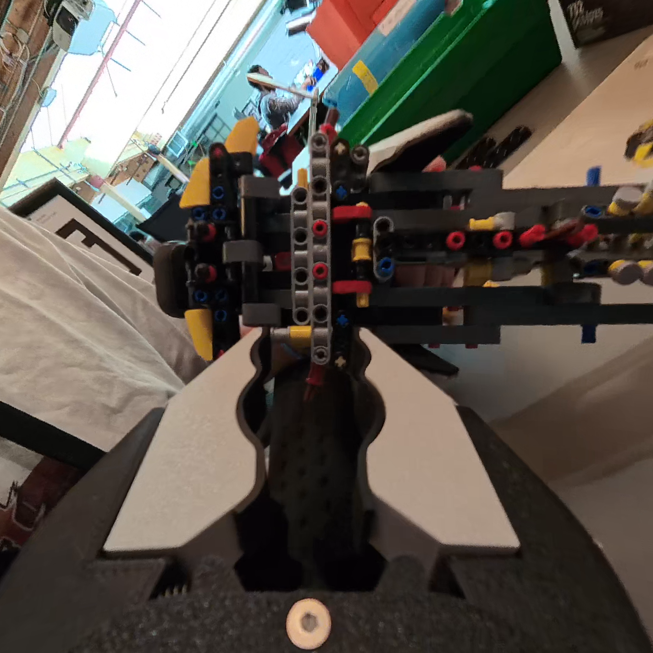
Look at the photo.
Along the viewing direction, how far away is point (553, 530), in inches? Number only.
2.4

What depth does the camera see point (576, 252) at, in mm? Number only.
142

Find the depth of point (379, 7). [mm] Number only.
1202

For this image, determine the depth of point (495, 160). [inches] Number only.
16.6

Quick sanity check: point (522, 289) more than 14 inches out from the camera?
no

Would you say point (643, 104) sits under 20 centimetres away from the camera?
no

